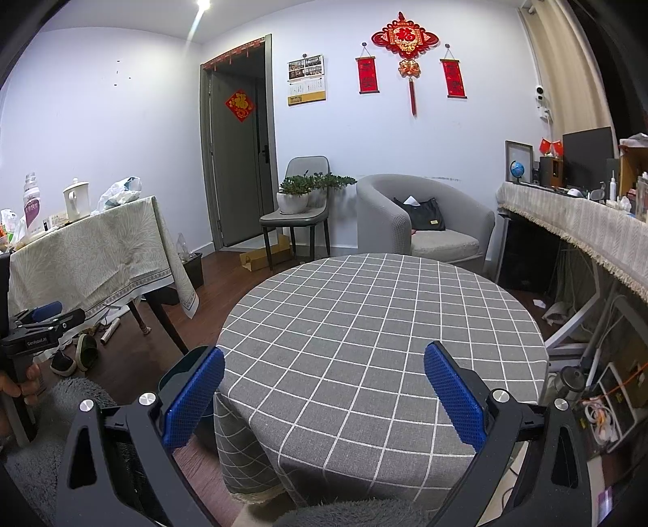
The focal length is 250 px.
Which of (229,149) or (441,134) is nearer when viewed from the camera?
(441,134)

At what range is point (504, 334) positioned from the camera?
10.64 inches

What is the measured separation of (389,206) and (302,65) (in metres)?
1.485

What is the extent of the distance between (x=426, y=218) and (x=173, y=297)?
1.702 metres

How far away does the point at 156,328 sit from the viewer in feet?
3.916

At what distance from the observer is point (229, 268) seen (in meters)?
1.984

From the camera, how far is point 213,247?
97.09 inches

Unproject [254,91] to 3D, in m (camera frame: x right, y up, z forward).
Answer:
(-0.812, 2.151, 2.287)

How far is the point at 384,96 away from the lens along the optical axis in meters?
1.395

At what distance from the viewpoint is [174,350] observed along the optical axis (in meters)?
1.025

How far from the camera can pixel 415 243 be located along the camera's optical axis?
44.85 inches

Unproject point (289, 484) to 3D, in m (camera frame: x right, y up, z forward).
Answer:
(-0.031, -0.189, 0.162)

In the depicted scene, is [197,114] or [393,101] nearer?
[393,101]

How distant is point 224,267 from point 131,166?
3.975 ft

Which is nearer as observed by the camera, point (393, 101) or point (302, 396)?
point (302, 396)

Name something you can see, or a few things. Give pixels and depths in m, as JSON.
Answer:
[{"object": "black bag", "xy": [421, 214], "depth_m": 1.422}, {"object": "round table", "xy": [381, 324], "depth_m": 0.328}]

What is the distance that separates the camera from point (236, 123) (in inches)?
89.16

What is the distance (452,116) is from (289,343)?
1790 millimetres
